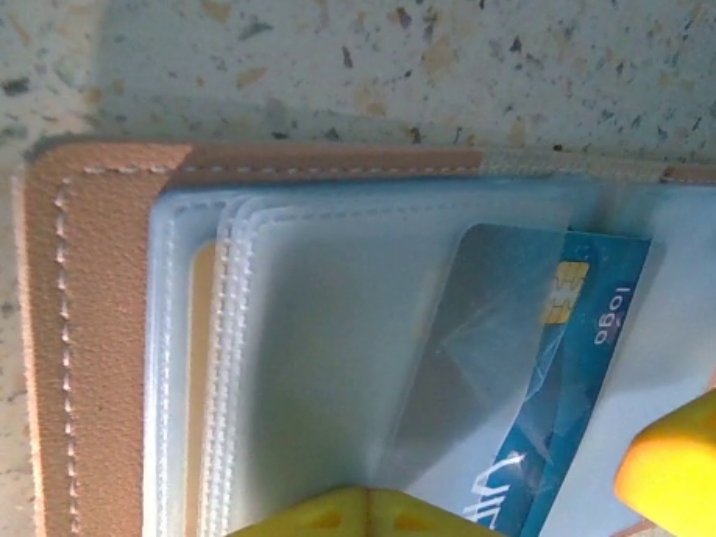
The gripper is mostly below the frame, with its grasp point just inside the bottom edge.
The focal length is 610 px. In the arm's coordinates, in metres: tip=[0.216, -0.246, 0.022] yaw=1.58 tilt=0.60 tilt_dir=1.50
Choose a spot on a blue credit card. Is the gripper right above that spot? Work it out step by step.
Blue credit card: pixel (509, 498)
Spot straight below the gripper: (344, 494)
Error right in the image ≈ 0.039 m
Error up in the image ≈ -0.021 m
Image right, in the arm's axes = (cos(yaw), sin(yaw)) = (cos(1.58), sin(1.58)) = (-0.009, 1.000)
Image up, in the arm's axes = (-sin(yaw), cos(yaw)) = (-1.000, -0.009)
Move = error right · image right + error up · image up = 0.039 · (-0.009, 1.000) + (-0.021) · (-1.000, -0.009) = (0.021, 0.039) m
New position = tip + move = (0.216, -0.246) + (0.021, 0.039) = (0.237, -0.207) m
Distance to move = √(0.021² + 0.039²) = 0.044 m
Lined up (within 0.02 m)? 0.044 ≥ 0.02, so no
